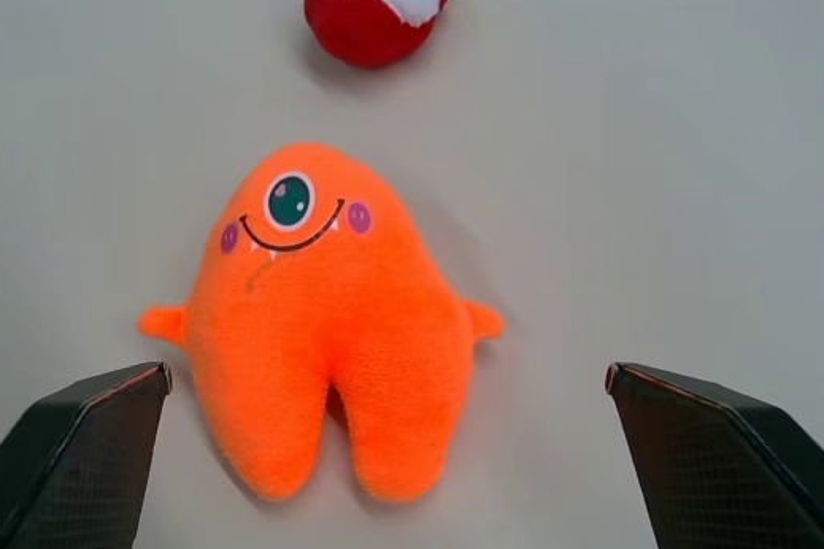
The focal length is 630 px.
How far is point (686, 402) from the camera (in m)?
0.081
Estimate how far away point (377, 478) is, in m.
0.203
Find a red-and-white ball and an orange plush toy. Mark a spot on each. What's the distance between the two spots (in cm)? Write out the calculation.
Red-and-white ball: pixel (375, 2), depth: about 25.0 cm
Orange plush toy: pixel (323, 335), depth: about 19.6 cm
Gap across the image: about 13.4 cm
Depth gap = 25.0 - 19.6 = 5.4 cm
Straight-line distance = sqrt(gap across the image^2 + depth gap^2) = sqrt(13.4^2 + 5.4^2) = 14.4 cm
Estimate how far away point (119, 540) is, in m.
0.081
